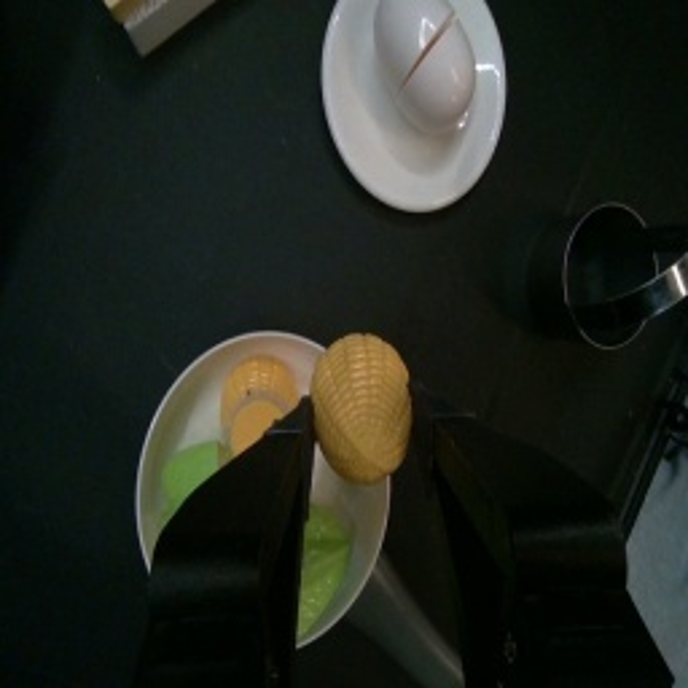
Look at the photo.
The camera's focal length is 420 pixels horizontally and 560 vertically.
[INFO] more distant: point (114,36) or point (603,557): point (114,36)
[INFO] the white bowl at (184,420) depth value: 213 mm
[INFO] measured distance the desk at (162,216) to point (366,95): 116 mm
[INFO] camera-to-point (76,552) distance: 218 mm
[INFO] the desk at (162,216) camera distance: 213 mm
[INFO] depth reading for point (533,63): 240 mm
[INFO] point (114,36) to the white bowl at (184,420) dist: 146 mm
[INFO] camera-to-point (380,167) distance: 223 mm
